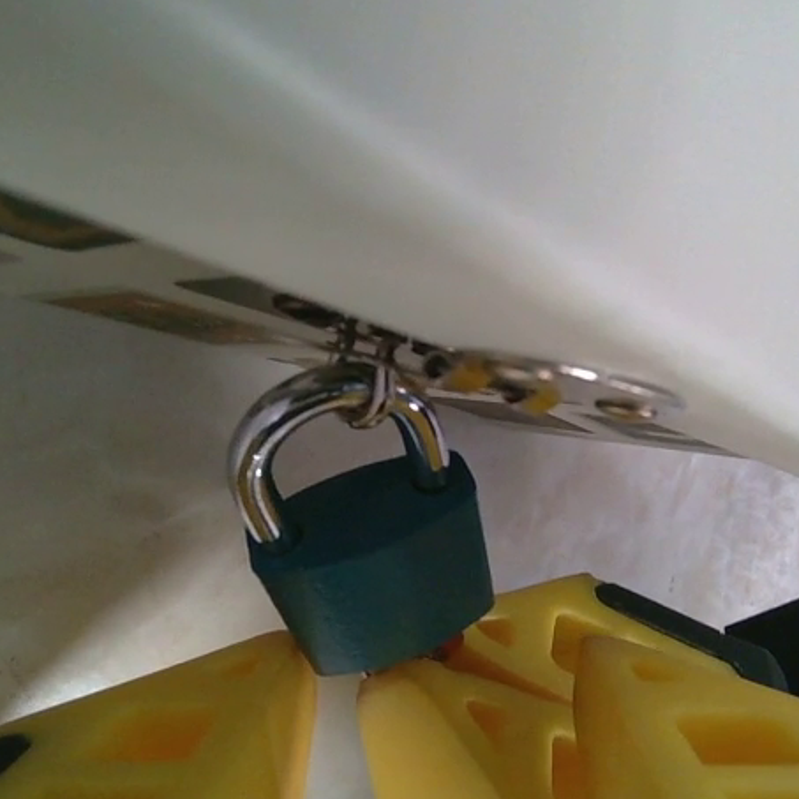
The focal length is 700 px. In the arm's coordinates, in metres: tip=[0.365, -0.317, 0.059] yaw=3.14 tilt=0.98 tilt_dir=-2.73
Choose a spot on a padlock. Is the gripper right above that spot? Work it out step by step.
Padlock: pixel (373, 560)
Going straight down, the gripper lands at: (445, 668)
Offset right in the picture: about -0.022 m
Offset up in the picture: about 0.022 m
Picture right, in the arm's axes = (cos(yaw), sin(yaw)) = (cos(3.14), sin(3.14)) = (-1.000, 0.002)
Picture up, in the arm's axes = (-sin(yaw), cos(yaw)) = (-0.002, -1.000)
Move = offset right * picture right + offset up * picture up = -0.022 * (-1.000, 0.002) + 0.022 * (-0.002, -1.000) = (0.022, -0.022) m
Target = tip + move = (0.365, -0.317) + (0.022, -0.022) = (0.387, -0.339) m
Distance to move = sqrt(0.022^2 + (-0.022)^2) = 0.031 m
Lined up (within 0.02 m)? 0.031 >= 0.02, so no
